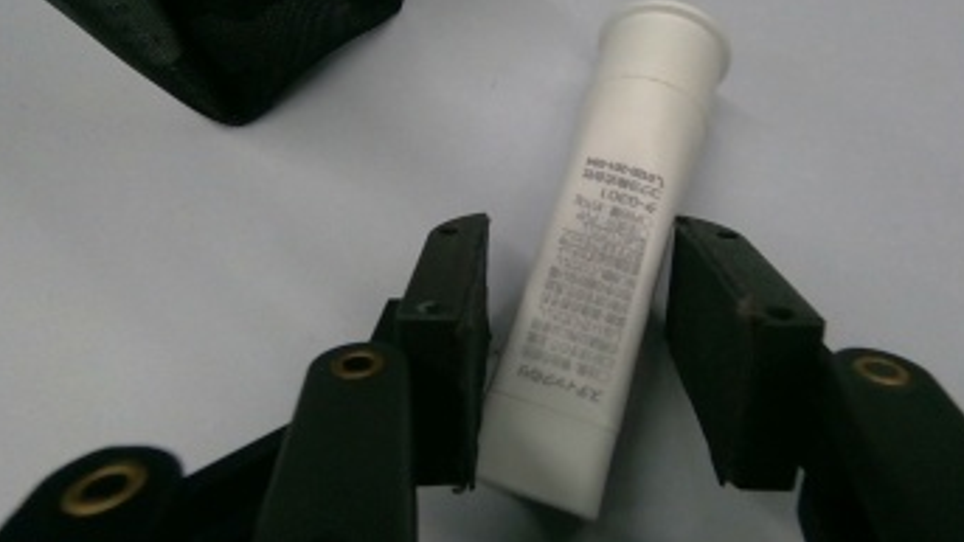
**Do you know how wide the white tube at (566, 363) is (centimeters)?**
1.8 centimeters

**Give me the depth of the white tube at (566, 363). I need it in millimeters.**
77 millimeters

